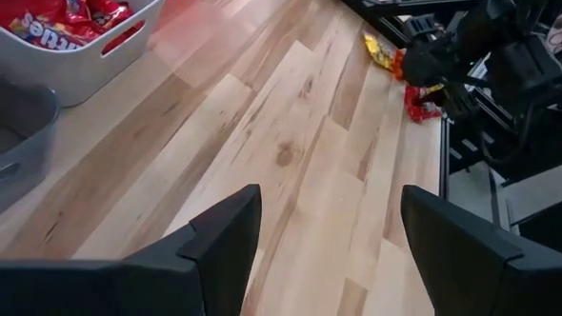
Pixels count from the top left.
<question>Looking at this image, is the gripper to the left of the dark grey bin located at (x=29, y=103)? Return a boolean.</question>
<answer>false</answer>
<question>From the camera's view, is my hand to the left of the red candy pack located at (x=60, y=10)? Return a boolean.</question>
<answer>false</answer>
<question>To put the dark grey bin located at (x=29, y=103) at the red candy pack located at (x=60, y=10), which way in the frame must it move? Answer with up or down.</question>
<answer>up</answer>
